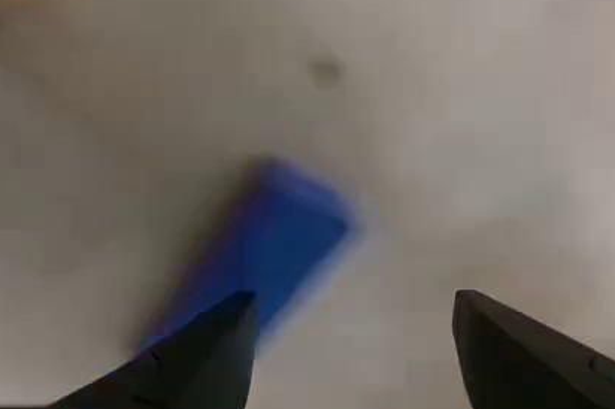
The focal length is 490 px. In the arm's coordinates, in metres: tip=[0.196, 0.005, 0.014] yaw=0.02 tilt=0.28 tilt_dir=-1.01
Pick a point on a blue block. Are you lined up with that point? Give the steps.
Blue block: pixel (256, 253)
Going straight down, the gripper lands at: (338, 248)
Gap right in the picture ~ -0.022 m
Gap up in the picture ~ 0.000 m
Picture right, in the arm's axes = (cos(yaw), sin(yaw)) = (cos(0.02), sin(0.02)) = (1.000, 0.020)
Picture up, in the arm's axes = (-sin(yaw), cos(yaw)) = (-0.020, 1.000)
Move = gap right * picture right + gap up * picture up = -0.022 * (1.000, 0.020) + 0.000 * (-0.020, 1.000) = (-0.022, 0.000) m
New position = tip + move = (0.196, 0.005) + (-0.022, 0.000) = (0.174, 0.005) m
Length of the move = sqrt((-0.022)**2 + 0.000**2) = 0.022 m
Lined up (within 0.02 m)? 0.022 >= 0.02, so no
